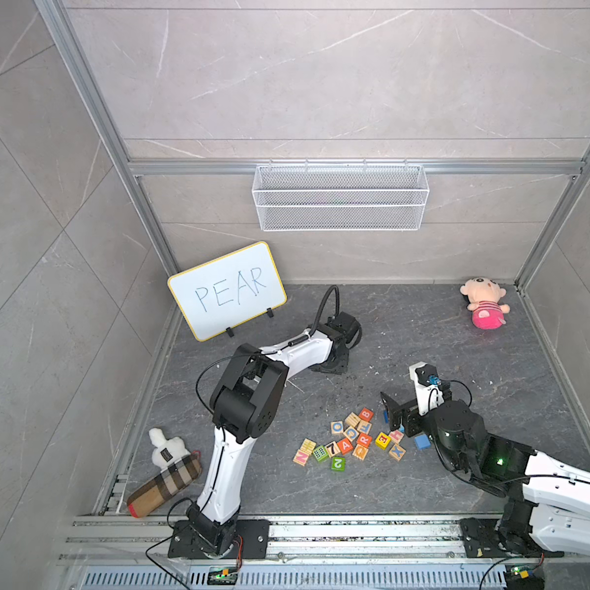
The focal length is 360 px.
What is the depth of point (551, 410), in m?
0.942
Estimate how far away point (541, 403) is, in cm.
95.7
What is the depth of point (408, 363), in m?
1.038
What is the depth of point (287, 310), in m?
1.155
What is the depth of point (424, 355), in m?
1.050
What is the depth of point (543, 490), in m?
0.518
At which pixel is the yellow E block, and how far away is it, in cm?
(383, 441), 87.3 cm
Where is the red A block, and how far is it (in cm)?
(345, 446), 86.5 cm
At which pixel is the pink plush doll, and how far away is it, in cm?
(484, 295), 111.3 cm
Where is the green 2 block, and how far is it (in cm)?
(338, 464), 83.9 cm
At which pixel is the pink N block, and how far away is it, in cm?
(301, 457), 85.4 cm
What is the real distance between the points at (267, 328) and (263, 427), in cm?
56.5
